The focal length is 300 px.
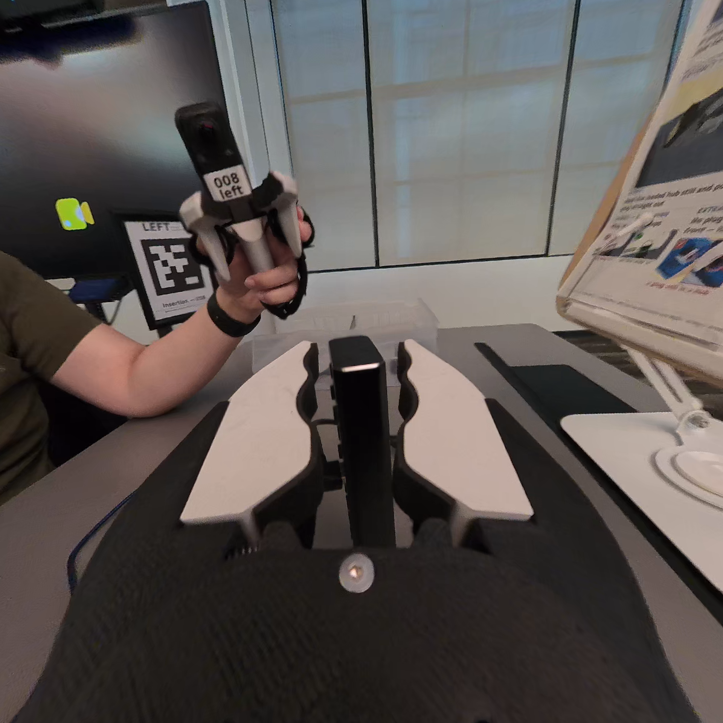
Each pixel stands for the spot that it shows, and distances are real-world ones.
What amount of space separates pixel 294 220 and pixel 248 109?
2.87 m

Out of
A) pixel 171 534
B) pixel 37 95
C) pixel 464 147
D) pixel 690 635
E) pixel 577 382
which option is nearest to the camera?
pixel 171 534

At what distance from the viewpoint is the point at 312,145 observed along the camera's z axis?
2621 mm

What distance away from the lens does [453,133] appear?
2.52 m

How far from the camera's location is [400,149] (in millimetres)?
2580

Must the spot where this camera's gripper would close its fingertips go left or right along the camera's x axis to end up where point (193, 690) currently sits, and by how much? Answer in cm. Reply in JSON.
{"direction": "left", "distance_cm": 2.0}

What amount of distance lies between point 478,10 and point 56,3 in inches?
103.16

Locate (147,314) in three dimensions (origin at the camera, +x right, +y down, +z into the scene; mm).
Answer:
(-604, -133, 857)

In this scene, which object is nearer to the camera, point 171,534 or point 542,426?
point 171,534

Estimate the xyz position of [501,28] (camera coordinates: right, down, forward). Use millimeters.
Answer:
(1049, -2492, 2269)

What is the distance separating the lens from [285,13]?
2326mm

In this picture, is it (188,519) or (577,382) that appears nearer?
(188,519)

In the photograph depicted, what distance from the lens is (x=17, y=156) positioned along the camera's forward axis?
4.567 ft

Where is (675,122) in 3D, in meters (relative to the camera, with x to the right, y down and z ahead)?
(0.268, -0.204, 0.259)

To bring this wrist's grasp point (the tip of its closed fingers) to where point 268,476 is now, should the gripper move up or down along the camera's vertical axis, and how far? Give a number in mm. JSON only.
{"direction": "down", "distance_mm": 34}

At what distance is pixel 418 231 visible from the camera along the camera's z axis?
278.0cm

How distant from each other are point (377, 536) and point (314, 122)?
126.76 inches

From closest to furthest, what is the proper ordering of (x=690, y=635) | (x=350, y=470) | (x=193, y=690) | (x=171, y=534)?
(x=193, y=690)
(x=171, y=534)
(x=350, y=470)
(x=690, y=635)

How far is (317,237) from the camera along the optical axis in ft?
9.37

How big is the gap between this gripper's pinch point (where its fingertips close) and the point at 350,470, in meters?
0.06

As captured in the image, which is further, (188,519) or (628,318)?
(628,318)

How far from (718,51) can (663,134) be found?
53 millimetres

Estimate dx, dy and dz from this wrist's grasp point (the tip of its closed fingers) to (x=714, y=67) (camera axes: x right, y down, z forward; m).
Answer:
(0.276, -0.221, 0.091)

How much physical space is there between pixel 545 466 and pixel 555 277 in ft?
10.81

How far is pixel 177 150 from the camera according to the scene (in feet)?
4.35

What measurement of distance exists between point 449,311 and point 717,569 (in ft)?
9.45

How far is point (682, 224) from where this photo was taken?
0.23 m
